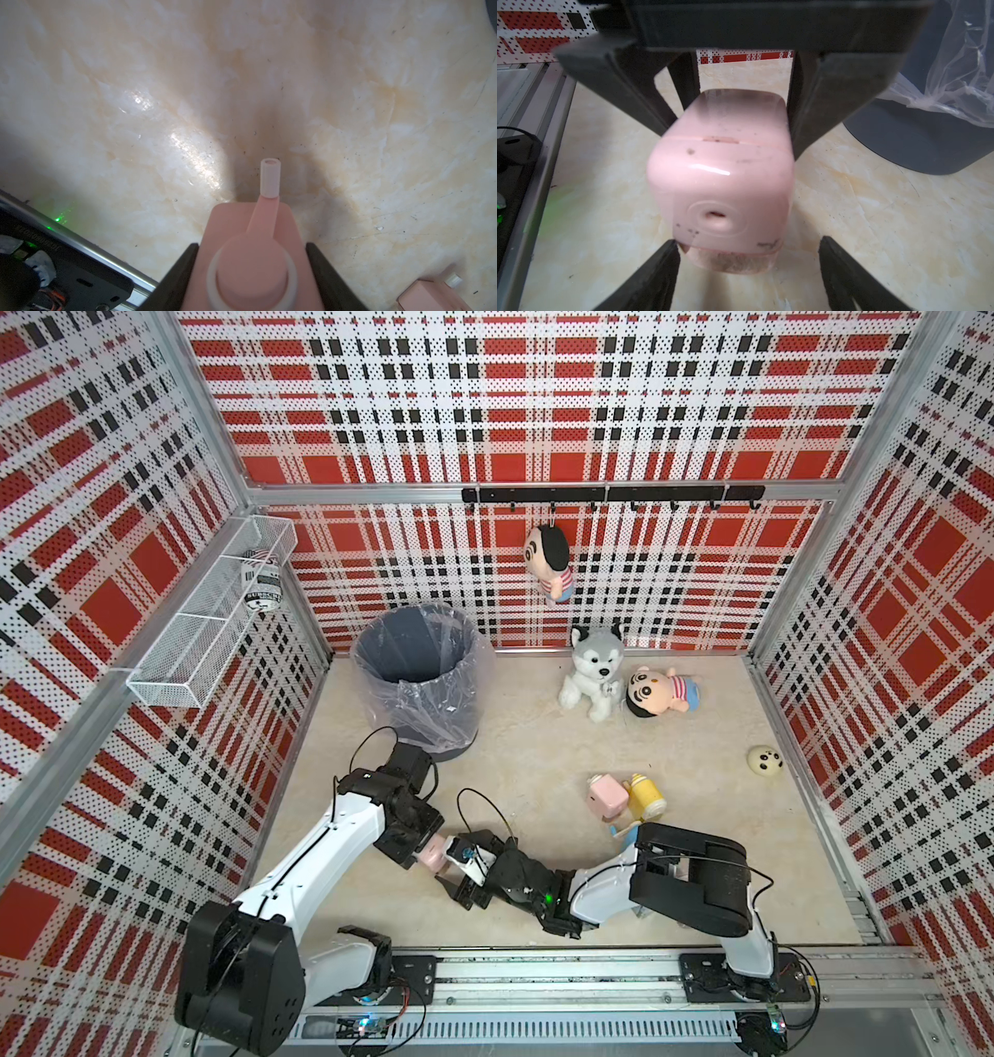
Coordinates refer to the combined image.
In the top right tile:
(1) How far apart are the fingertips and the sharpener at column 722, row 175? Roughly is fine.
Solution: My estimate: 6 cm.
